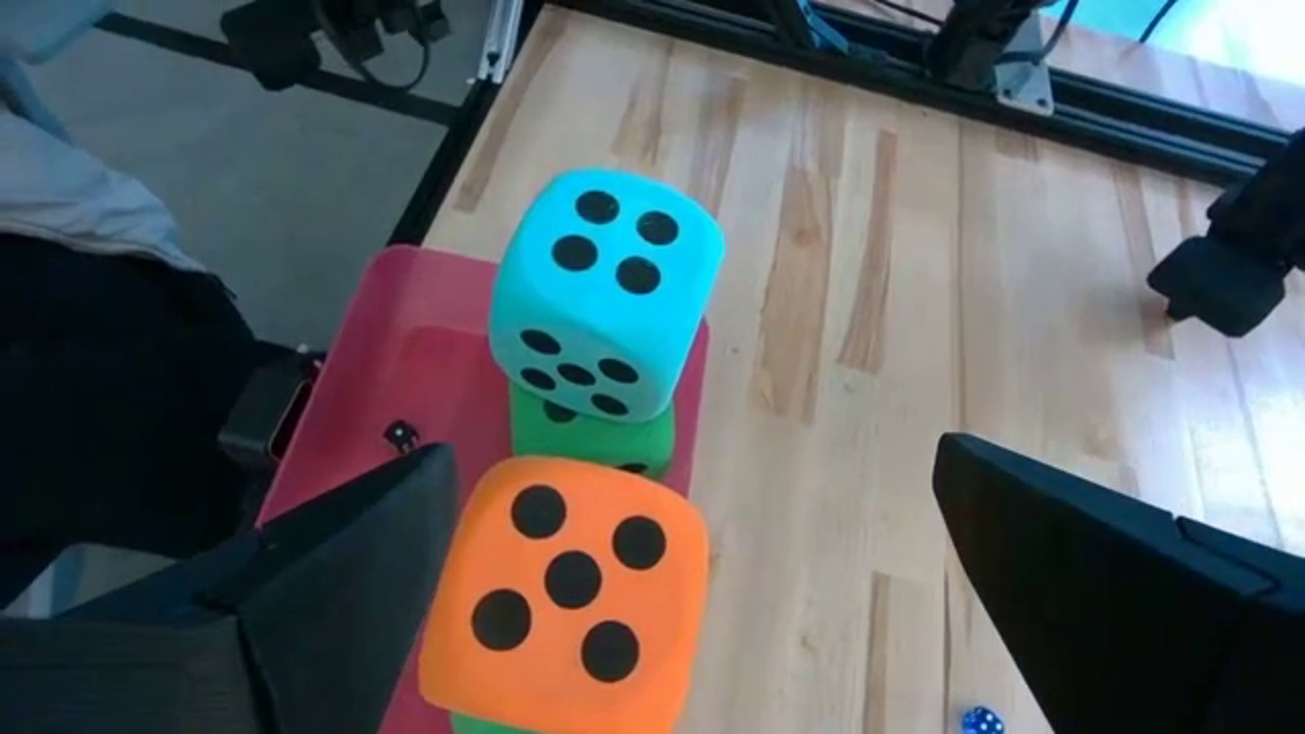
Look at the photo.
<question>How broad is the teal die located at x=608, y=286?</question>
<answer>Approx. 3.0 inches</answer>
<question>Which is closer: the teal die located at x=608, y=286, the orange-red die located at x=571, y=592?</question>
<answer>The orange-red die</answer>
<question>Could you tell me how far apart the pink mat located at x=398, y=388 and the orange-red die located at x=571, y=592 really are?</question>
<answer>Approx. 9.0 inches</answer>
